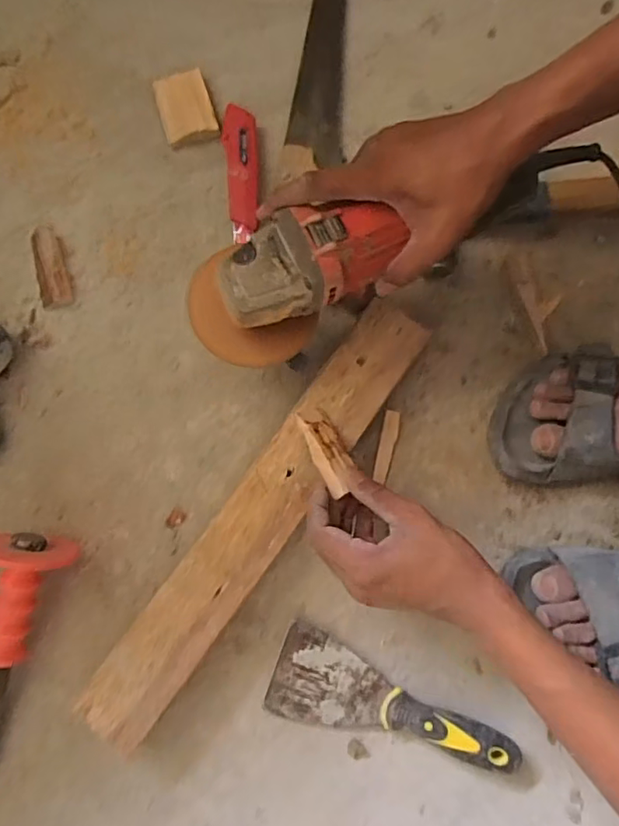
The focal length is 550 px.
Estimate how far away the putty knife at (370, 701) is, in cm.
43.1
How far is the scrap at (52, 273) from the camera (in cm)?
51.9
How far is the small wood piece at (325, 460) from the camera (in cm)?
42.7
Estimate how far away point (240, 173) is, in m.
0.519
